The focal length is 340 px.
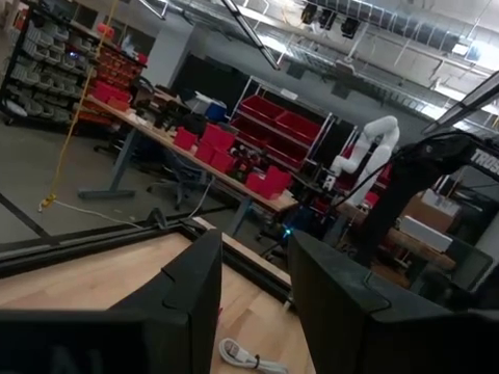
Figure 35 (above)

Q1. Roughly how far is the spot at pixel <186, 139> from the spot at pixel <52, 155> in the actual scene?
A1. 1.81 m

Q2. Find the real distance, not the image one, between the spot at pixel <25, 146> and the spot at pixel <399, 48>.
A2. 4.19 m

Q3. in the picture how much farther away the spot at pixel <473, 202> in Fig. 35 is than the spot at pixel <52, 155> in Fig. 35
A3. 0.81 m

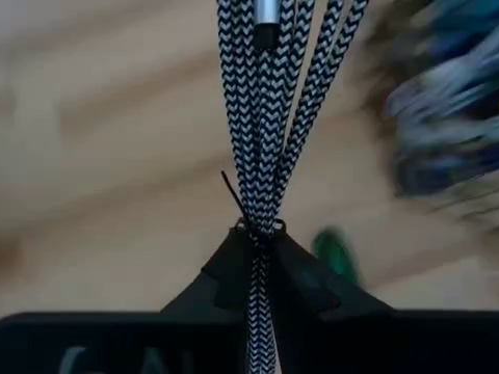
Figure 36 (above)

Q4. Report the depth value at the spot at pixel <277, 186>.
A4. 0.10 m

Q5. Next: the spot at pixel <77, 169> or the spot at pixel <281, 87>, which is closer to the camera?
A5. The spot at pixel <281, 87>

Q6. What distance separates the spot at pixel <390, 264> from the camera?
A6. 0.27 m

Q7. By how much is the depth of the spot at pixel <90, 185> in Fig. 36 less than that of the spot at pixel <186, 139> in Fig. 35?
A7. 2.35 m

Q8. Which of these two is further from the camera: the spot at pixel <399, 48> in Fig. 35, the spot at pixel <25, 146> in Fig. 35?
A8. The spot at pixel <399, 48> in Fig. 35

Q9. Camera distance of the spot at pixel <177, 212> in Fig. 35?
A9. 3.77 m

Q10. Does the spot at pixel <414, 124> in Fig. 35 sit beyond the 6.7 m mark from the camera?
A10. No

